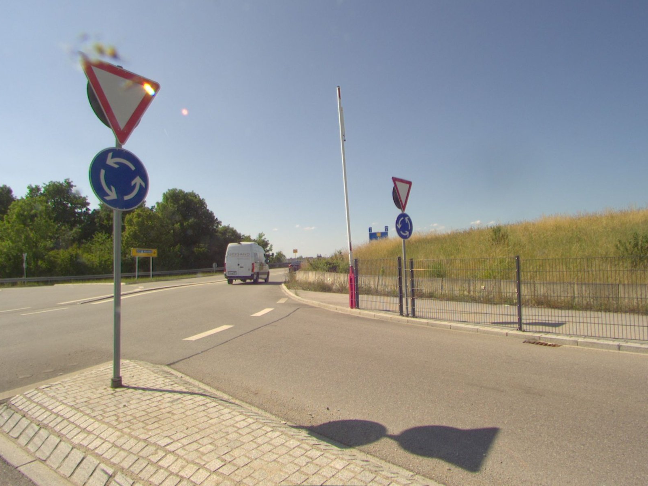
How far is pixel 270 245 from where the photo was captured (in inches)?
2903

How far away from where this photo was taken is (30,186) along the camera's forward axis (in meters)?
58.3

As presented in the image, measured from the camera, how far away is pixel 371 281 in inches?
653

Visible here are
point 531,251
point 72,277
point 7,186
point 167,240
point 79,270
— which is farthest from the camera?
point 7,186

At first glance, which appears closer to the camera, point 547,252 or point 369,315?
point 369,315

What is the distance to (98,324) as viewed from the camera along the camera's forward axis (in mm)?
8824

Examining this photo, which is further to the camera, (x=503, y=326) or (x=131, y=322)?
(x=131, y=322)

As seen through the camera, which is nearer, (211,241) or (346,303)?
(346,303)

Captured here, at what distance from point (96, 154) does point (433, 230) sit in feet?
76.2

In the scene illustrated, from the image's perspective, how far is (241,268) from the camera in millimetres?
25117

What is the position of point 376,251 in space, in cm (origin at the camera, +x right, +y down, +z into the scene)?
(319, 50, 2412)

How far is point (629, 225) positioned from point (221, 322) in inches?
678

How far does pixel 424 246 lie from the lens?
21291mm

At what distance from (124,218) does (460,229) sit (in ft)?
162

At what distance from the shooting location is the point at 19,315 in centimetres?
1039

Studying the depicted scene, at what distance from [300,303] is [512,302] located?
6.43 metres

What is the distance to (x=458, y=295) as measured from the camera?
1343cm

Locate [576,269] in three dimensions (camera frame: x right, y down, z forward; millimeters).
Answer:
(8878, 889, 14028)

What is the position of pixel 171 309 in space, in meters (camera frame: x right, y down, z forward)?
(-4.39, 1.85, 11.42)

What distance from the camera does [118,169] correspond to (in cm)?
386

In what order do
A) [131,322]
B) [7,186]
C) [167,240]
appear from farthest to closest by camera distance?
[7,186], [167,240], [131,322]

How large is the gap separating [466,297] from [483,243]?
19.5 ft

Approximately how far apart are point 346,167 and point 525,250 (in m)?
10.8
